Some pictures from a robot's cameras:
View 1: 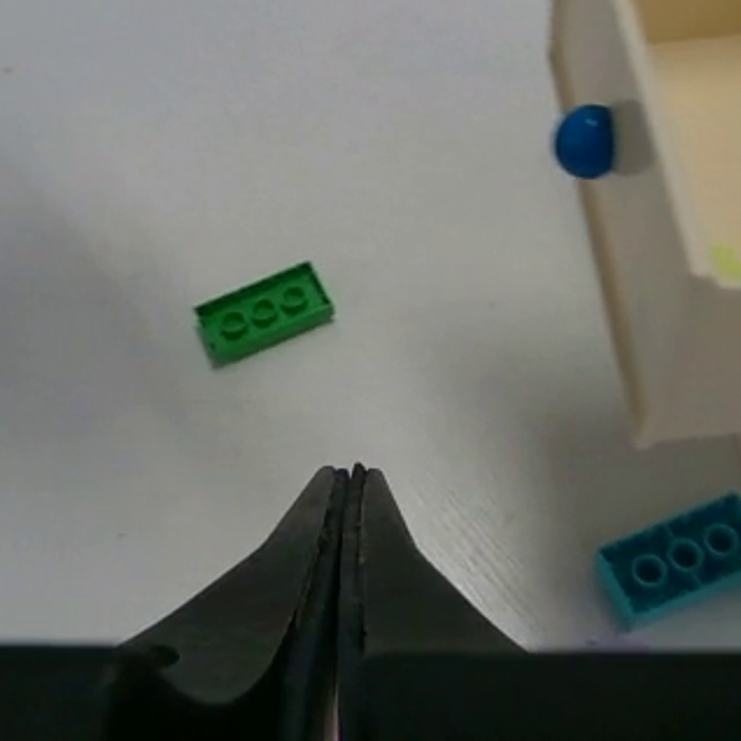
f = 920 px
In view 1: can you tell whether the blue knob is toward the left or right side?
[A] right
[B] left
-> [A]
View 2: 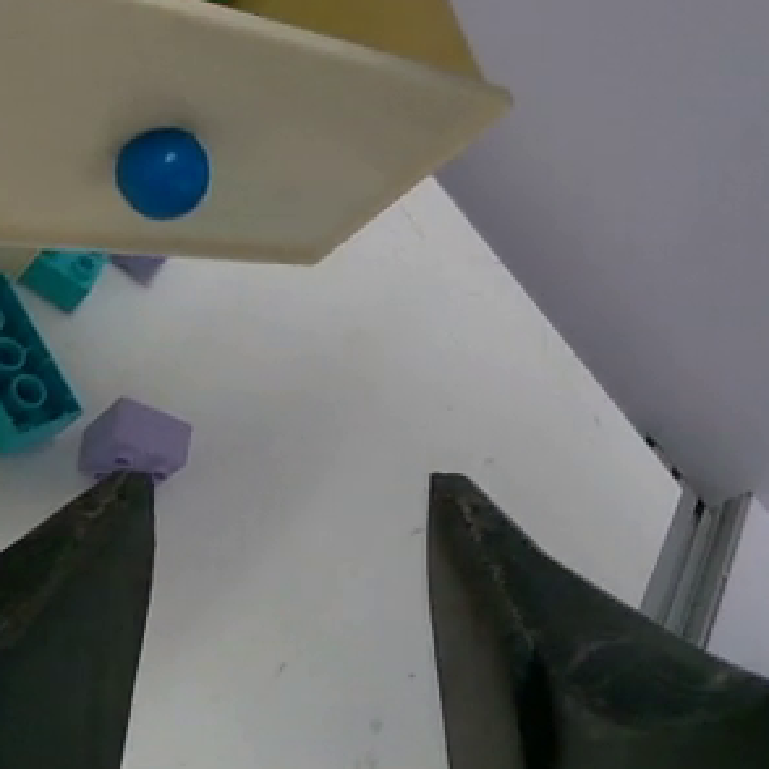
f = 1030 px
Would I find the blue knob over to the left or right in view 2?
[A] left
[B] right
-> [A]
